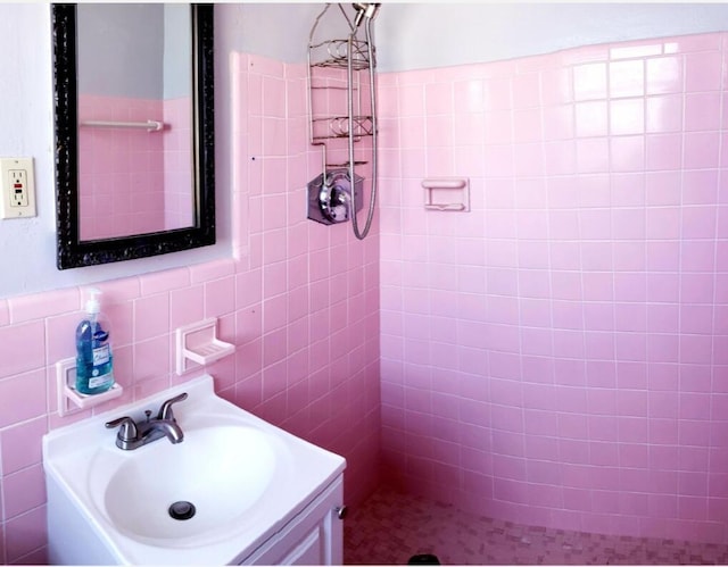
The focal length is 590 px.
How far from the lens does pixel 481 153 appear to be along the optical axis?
1868 mm

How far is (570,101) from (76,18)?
1.31m

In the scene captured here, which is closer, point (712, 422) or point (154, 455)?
point (154, 455)

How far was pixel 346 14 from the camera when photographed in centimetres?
179

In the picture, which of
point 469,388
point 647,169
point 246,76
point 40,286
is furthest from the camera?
point 469,388

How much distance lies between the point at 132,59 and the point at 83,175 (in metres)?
0.28

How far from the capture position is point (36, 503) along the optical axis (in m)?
1.11

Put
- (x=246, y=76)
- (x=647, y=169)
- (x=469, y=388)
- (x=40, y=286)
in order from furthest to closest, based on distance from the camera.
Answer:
1. (x=469, y=388)
2. (x=647, y=169)
3. (x=246, y=76)
4. (x=40, y=286)

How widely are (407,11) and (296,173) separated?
709 millimetres

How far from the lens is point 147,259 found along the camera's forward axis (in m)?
1.26

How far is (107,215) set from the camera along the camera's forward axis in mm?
1164

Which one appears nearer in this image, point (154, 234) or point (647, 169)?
point (154, 234)

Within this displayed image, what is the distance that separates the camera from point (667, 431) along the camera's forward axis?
1.82 m

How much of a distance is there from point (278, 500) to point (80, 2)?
96cm

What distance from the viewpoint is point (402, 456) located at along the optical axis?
2.18 m

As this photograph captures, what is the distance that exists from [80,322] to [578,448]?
152 cm

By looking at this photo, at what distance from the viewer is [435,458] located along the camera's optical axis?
212cm

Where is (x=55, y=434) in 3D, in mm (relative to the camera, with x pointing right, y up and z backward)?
(-578, -283, -1113)

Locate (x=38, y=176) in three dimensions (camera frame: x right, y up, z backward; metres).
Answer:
(-0.58, 0.19, -1.06)

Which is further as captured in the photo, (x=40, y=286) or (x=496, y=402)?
(x=496, y=402)

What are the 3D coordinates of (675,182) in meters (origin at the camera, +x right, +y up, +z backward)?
(0.88, 0.29, -1.69)

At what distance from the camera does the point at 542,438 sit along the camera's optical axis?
1940mm

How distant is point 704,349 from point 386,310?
100cm
